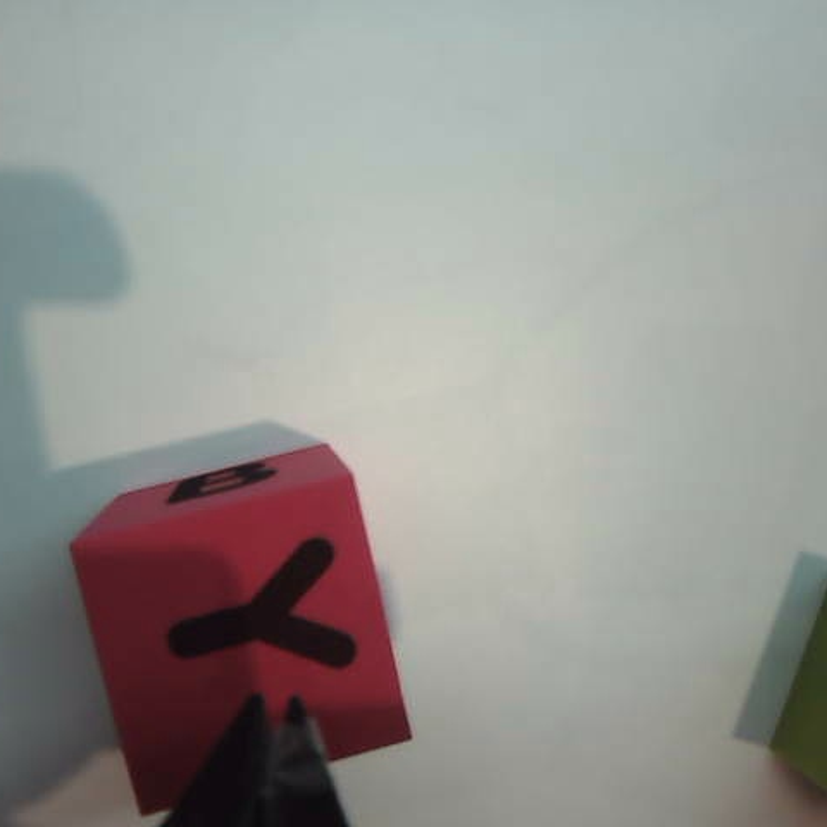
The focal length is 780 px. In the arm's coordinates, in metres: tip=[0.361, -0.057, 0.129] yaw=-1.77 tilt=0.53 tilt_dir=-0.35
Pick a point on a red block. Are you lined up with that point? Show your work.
Red block: pixel (228, 581)
Going straight down, the gripper lands at: (273, 633)
Error right in the image ≈ -0.008 m
Error up in the image ≈ 0.010 m
Image right, in the arm's axes = (cos(yaw), sin(yaw)) = (cos(-1.77), sin(-1.77)) = (-0.198, -0.980)
Image up, in the arm's axes = (-sin(yaw), cos(yaw)) = (0.980, -0.198)
Move = error right × image right + error up × image up = -0.008 × (-0.198, -0.980) + 0.010 × (0.980, -0.198) = (0.011, 0.006) m
Goal = tip + move = (0.361, -0.057) + (0.011, 0.006) = (0.372, -0.051) m
Length of the move = √(0.011² + 0.006²) = 0.013 m
Lined up (within 0.02 m)? 0.013 < 0.02, so yes
